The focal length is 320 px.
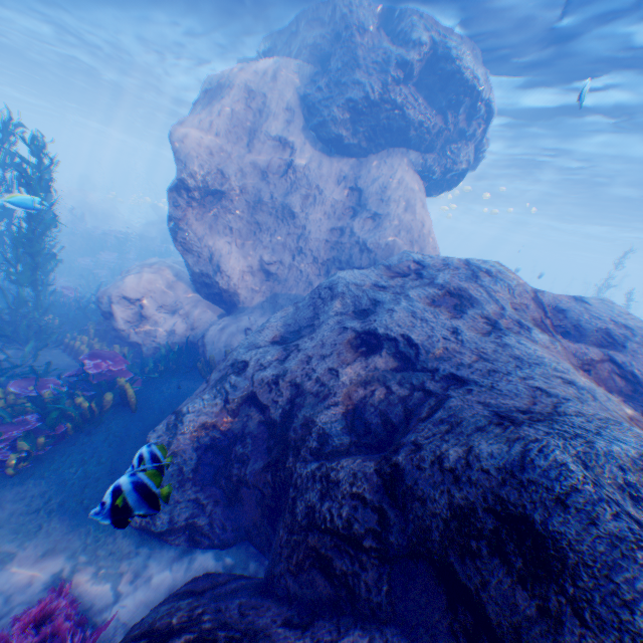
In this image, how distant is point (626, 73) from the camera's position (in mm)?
10867

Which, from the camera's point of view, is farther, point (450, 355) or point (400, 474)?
point (450, 355)

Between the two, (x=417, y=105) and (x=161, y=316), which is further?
(x=417, y=105)

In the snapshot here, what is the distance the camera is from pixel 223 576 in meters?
4.11

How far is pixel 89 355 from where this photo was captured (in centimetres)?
706

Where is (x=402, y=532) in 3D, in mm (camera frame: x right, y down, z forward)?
(811, 2121, 3225)

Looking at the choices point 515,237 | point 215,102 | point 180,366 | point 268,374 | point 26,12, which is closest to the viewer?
point 268,374

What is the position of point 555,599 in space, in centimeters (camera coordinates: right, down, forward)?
(160, 191, 221)

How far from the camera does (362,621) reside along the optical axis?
3098 mm

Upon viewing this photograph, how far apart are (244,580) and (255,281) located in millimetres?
7707

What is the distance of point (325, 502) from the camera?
11.7ft

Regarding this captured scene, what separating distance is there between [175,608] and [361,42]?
45.3 feet

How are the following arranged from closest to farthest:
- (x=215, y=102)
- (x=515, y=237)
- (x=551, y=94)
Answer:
1. (x=215, y=102)
2. (x=551, y=94)
3. (x=515, y=237)

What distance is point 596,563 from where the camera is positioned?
217cm

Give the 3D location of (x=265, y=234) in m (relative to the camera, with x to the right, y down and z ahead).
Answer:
(-1.83, -2.85, 10.55)

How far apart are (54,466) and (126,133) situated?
2131 inches

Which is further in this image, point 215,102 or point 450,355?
point 215,102

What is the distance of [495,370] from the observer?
4.43 meters

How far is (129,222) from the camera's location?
35094 millimetres

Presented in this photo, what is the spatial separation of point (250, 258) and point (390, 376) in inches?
265

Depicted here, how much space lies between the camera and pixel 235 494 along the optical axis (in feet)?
15.9

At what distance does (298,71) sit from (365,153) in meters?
3.64

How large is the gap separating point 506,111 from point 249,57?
12601 millimetres
